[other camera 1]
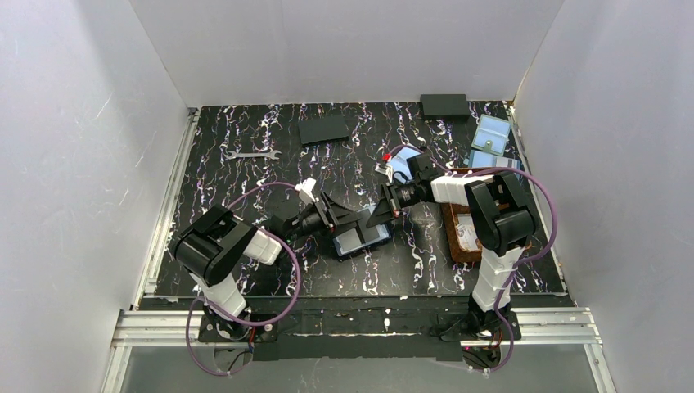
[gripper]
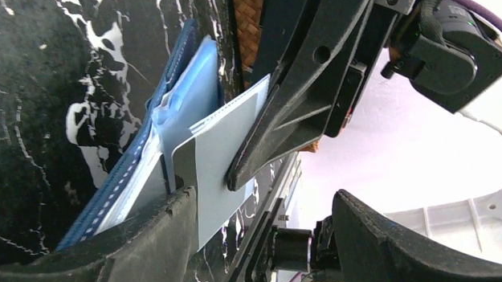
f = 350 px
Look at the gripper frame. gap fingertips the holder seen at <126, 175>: 5.6 cm
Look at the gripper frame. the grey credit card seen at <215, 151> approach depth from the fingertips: 1.8 cm
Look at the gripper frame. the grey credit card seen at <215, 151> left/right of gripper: left
